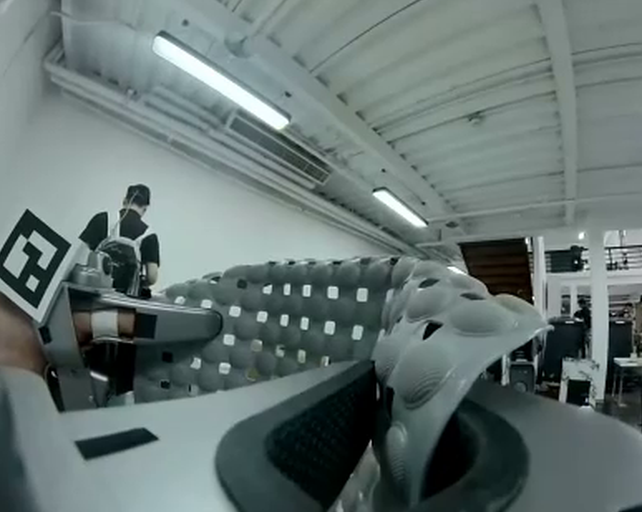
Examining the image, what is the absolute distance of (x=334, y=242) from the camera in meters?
4.004

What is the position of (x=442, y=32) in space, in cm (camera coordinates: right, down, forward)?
(81.2, -168.1, 129.8)

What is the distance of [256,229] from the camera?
3.230 m

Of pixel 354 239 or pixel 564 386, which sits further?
pixel 354 239

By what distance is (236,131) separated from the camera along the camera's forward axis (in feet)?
8.112

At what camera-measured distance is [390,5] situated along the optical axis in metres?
1.193

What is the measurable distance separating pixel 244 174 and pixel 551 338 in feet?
14.159

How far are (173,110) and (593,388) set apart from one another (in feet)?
15.657

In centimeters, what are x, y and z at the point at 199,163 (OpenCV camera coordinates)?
(-145.1, -104.7, 280.2)

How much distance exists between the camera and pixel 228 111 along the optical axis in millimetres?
2247

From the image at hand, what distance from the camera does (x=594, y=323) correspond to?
1712mm

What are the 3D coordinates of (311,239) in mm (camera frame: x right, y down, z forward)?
(-150, -242, 3732)

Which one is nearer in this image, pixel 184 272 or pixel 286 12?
pixel 286 12

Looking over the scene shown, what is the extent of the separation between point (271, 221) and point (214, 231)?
0.748 m

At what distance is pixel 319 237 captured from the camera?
3.840 m

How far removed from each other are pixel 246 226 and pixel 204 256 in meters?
0.619

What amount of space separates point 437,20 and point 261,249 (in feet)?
9.841

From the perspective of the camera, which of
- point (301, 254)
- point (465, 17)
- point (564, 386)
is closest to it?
point (465, 17)

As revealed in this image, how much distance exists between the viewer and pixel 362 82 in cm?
195.5

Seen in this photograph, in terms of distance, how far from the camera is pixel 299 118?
2425 millimetres

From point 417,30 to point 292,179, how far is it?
2321mm

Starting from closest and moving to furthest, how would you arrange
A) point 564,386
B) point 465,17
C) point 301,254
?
point 465,17 → point 564,386 → point 301,254
